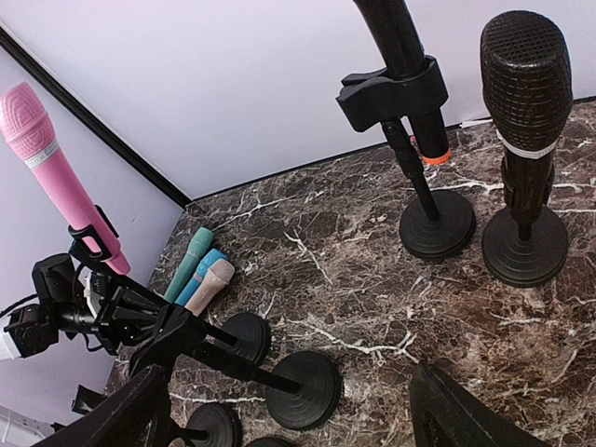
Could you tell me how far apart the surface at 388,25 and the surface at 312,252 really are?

37.8 cm.

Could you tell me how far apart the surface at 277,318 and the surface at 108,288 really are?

25.5 cm.

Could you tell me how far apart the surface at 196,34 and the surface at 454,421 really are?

63.4 cm.

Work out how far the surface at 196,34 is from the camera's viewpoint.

50.5 cm.

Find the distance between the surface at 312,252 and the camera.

52.3 cm.

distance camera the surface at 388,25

20.5 cm.

